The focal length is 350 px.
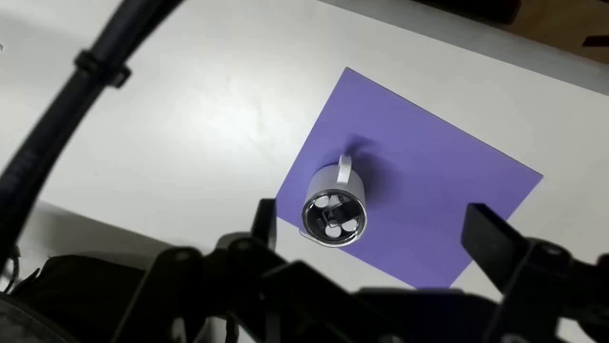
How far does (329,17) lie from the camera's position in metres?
0.457

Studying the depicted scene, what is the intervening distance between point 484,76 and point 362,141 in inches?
7.16

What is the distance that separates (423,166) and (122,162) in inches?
18.89

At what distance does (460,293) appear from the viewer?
0.318 feet

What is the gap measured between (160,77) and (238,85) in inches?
4.63

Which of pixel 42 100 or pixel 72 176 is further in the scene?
pixel 72 176

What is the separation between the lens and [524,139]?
1.608 feet

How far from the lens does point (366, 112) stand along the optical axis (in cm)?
50.0

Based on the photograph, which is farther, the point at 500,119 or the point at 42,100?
the point at 42,100

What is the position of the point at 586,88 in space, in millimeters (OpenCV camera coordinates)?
(366, -110, 457)

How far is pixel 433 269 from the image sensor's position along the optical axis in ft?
1.914

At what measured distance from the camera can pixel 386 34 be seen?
45.7 centimetres

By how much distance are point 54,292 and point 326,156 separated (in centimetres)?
49.6

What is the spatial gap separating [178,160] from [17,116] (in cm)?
26.6

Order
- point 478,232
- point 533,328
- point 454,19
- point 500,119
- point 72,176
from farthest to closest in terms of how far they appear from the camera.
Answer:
point 72,176 > point 500,119 > point 454,19 > point 478,232 > point 533,328

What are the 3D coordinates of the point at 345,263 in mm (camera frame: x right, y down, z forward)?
(67, 155, 600)

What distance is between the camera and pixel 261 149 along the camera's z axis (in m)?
0.540

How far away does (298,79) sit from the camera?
49.3 centimetres

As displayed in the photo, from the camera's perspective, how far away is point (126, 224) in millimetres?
619

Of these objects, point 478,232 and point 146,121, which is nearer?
point 478,232

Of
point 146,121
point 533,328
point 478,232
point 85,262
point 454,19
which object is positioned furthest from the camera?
point 85,262

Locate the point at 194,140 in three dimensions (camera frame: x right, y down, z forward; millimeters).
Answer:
(-174, -51, 545)

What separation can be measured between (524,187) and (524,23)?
98.4cm
